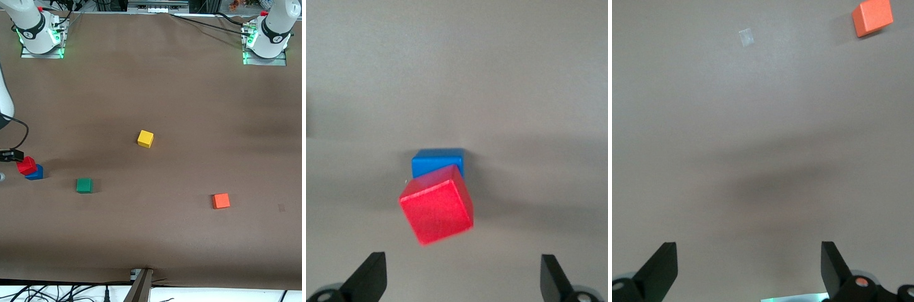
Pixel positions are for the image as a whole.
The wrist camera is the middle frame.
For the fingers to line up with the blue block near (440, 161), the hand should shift 3.1 centimetres left.
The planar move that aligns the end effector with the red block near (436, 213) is 2.8 centimetres left and 1.2 centimetres up.
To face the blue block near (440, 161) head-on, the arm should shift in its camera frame up.
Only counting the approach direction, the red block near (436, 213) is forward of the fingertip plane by 6.0 centimetres.
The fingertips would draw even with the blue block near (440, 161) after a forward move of 10.3 centimetres.
